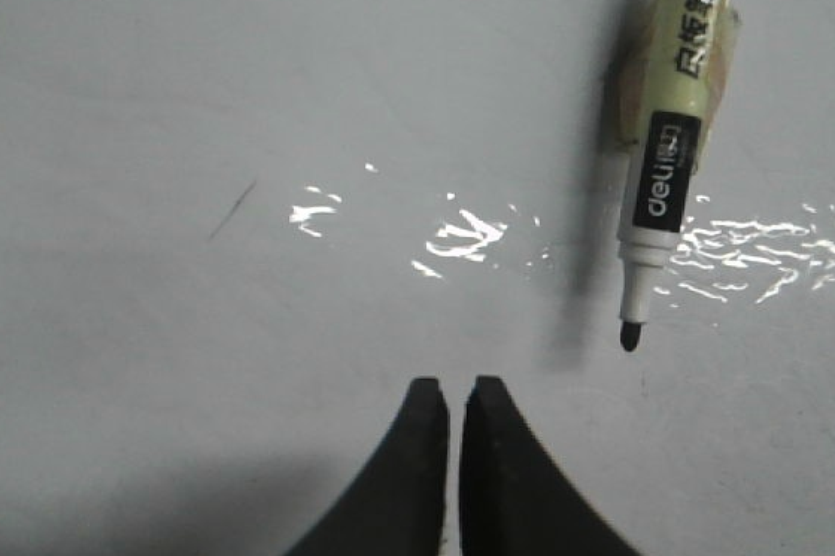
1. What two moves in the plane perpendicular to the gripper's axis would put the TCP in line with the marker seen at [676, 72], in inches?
right by 2.1 and up by 1.7
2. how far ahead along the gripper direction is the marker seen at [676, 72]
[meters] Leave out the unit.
0.082
